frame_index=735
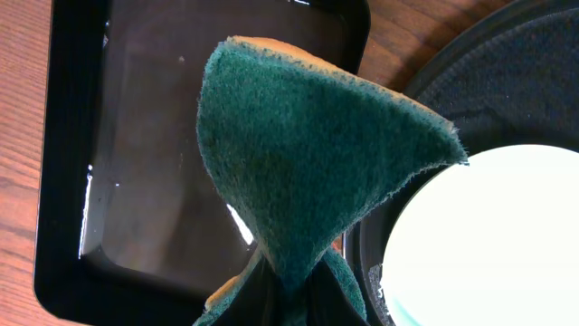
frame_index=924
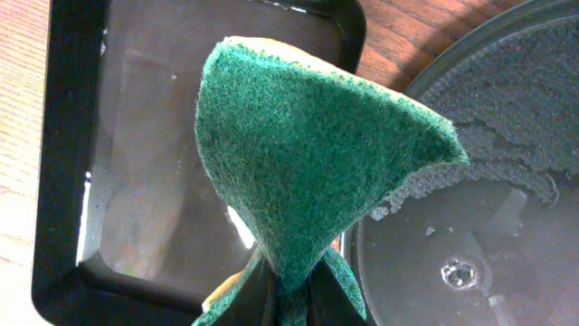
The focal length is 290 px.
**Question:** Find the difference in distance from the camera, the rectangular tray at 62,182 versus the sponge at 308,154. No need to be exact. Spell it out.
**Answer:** one hundred forty-three millimetres

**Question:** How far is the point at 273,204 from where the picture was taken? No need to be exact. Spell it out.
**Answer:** seventy-six millimetres

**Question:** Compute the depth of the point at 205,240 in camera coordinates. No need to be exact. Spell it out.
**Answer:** two hundred forty-five millimetres

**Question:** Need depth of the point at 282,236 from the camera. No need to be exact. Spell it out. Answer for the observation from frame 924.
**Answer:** seventy-eight millimetres

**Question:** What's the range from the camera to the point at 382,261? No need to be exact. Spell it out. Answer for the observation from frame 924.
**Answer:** two hundred forty millimetres

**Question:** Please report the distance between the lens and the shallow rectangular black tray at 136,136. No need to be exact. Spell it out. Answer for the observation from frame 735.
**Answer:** two hundred thirty-one millimetres

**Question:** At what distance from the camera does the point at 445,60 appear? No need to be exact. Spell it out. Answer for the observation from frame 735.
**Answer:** one hundred ninety-nine millimetres

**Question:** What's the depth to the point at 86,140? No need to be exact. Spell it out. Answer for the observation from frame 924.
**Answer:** two hundred twenty-six millimetres

